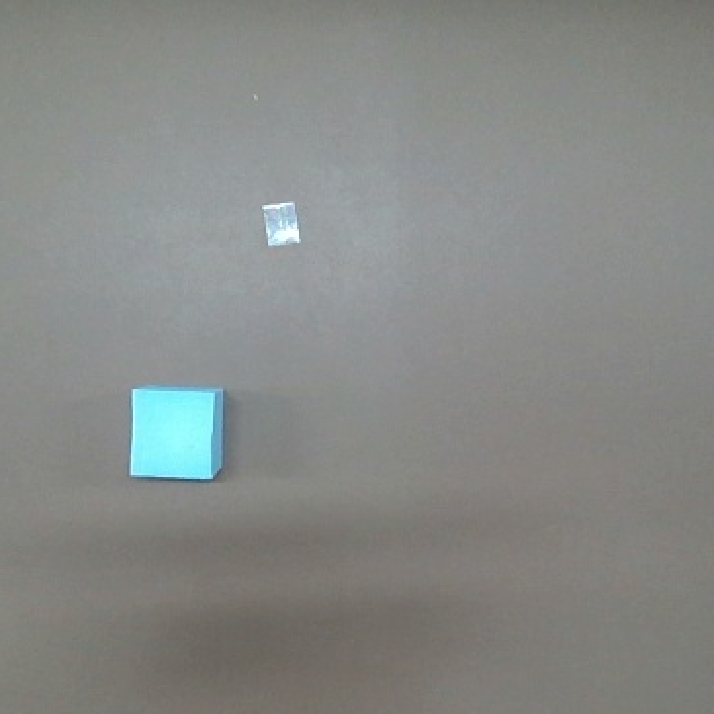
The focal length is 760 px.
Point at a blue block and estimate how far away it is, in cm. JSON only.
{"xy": [178, 421], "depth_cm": 53.9}
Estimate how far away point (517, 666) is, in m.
0.62
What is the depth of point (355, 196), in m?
0.56
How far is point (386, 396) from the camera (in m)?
0.59
